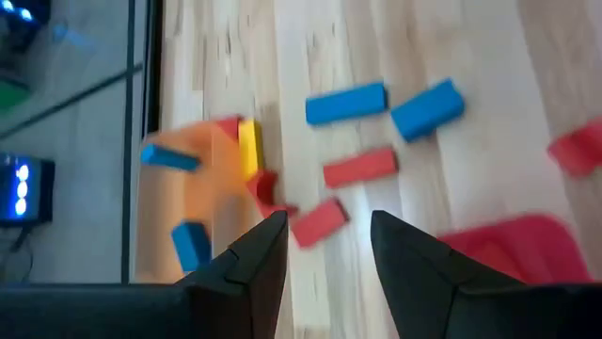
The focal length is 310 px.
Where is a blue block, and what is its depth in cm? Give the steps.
Location: (356, 103)
Edge pixels: (306, 113), (386, 95)
Apparent span = sqrt((386 - 306)^2 + (113 - 95)^2) = 82 px
Real span ≈ 9.1 cm
Depth = focal length * real span / apparent span = 310 * 9.1 / 82 = 34.4 cm
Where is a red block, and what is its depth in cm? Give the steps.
Location: (372, 165)
Edge pixels: (325, 178), (395, 158)
Apparent span = sqrt((395 - 325)^2 + (178 - 158)^2) = 73 px
Real span ≈ 7.6 cm
Depth = focal length * real span / apparent span = 310 * 7.6 / 73 = 32.3 cm
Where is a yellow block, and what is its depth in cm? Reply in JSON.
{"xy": [249, 128], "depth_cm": 38.7}
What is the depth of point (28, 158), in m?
2.545
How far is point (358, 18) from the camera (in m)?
0.358
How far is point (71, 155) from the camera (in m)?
2.406
